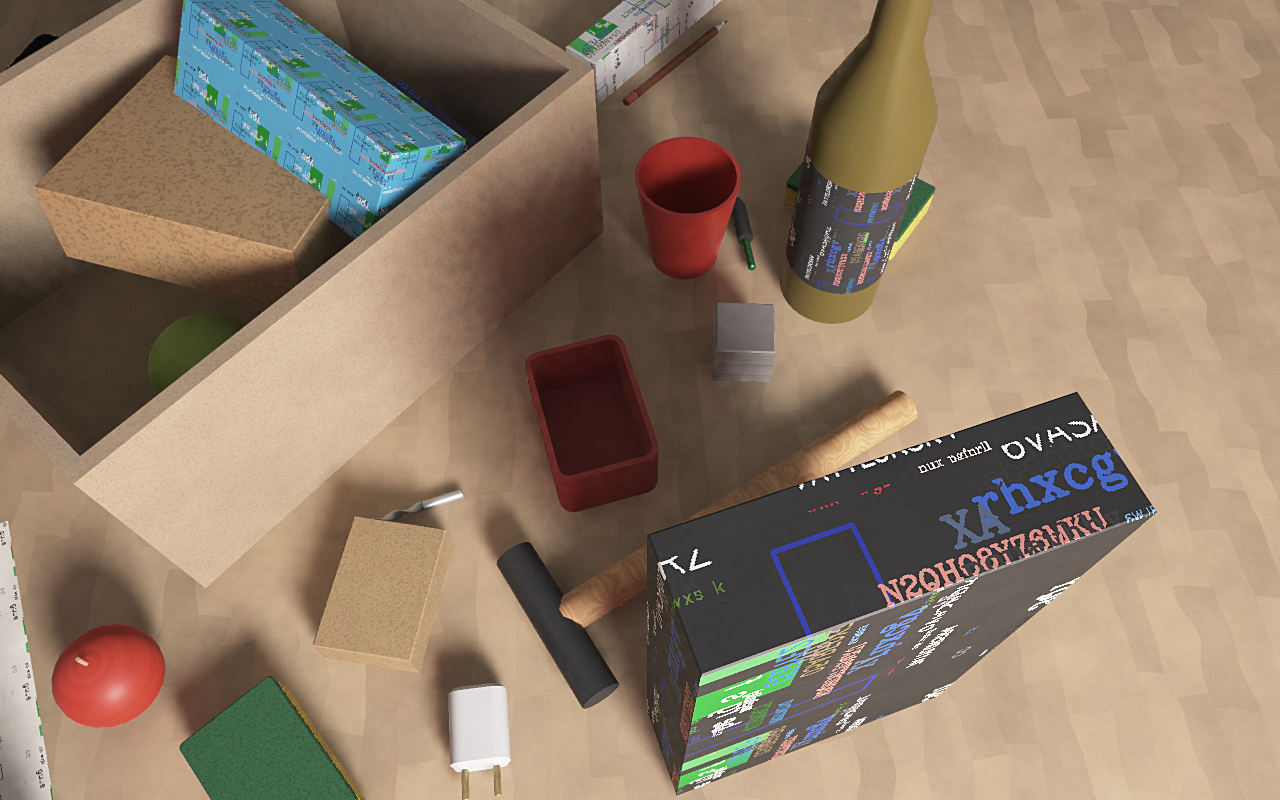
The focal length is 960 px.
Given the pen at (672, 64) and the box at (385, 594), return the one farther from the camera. pen
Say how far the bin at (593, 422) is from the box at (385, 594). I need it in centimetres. 19.0
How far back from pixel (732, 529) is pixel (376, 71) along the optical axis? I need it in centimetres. 50.9
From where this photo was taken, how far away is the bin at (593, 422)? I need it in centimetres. 70.1
